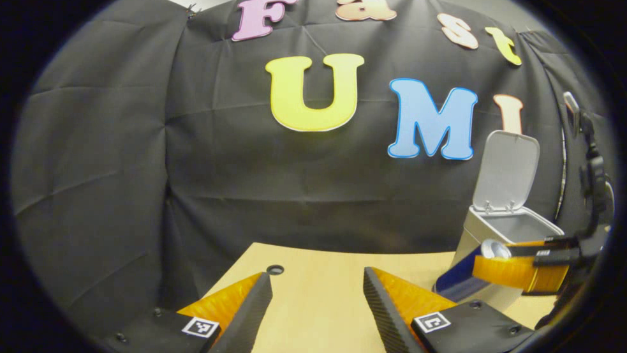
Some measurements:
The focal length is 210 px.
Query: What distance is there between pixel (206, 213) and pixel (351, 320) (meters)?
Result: 0.741
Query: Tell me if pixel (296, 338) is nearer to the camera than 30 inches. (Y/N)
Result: Y
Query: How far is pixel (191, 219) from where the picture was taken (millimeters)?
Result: 811
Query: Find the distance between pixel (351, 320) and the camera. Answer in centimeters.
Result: 36.5
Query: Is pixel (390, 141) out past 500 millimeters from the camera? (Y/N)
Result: Y
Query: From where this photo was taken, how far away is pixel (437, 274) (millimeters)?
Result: 496
